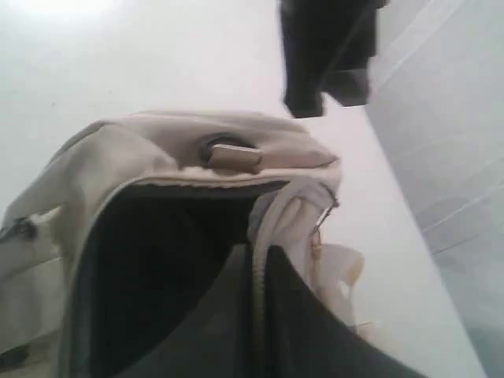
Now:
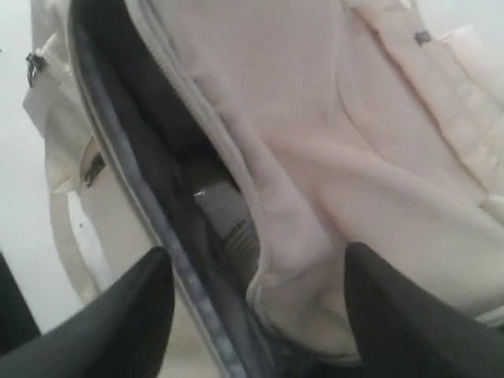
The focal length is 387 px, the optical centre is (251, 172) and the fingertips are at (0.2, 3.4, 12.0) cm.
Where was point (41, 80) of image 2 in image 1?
[16, 247]
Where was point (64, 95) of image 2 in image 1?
[35, 278]
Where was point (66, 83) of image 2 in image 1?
[49, 265]
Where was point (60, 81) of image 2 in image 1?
[43, 260]
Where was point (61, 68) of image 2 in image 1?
[50, 248]
